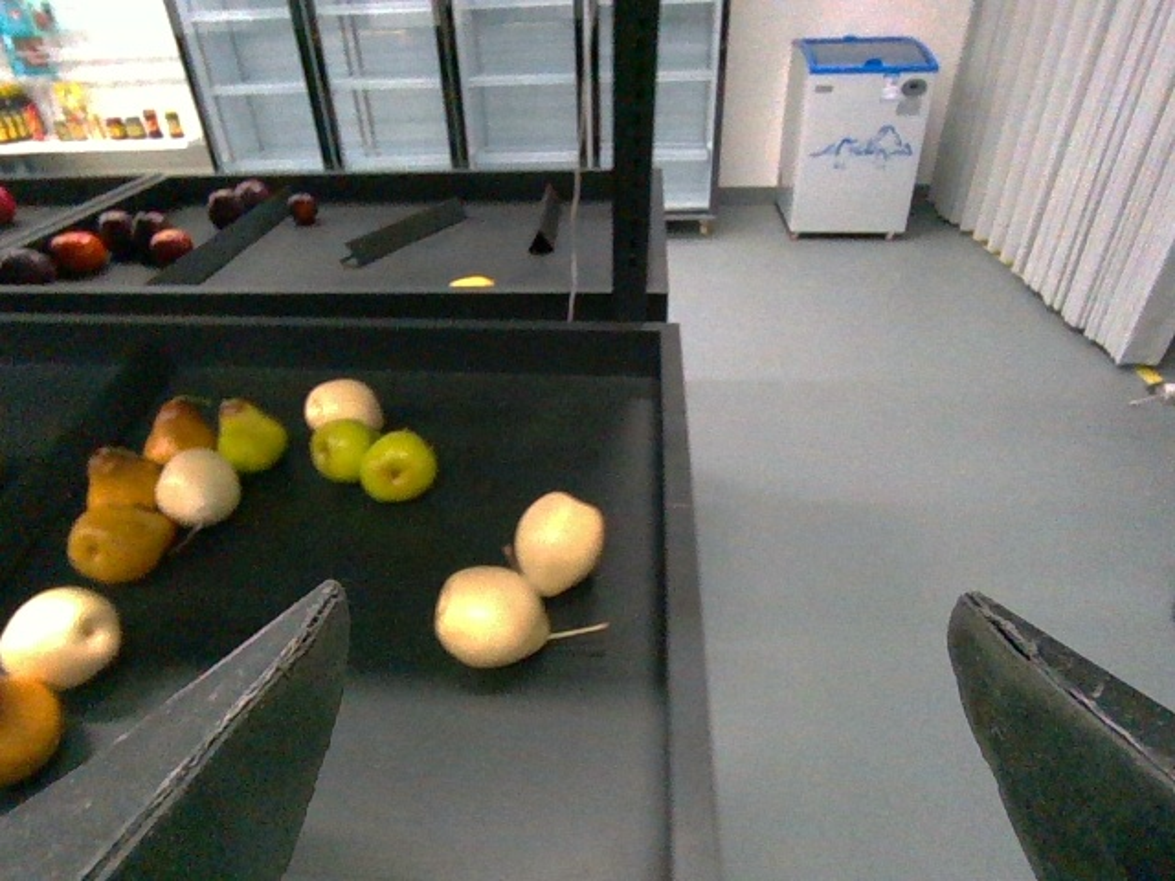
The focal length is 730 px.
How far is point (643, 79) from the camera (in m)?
0.85
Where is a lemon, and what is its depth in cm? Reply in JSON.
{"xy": [28, 727], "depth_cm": 52.3}
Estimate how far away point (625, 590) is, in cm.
67.7
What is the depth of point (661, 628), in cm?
62.9
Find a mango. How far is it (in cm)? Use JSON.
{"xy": [120, 544], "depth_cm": 67.9}
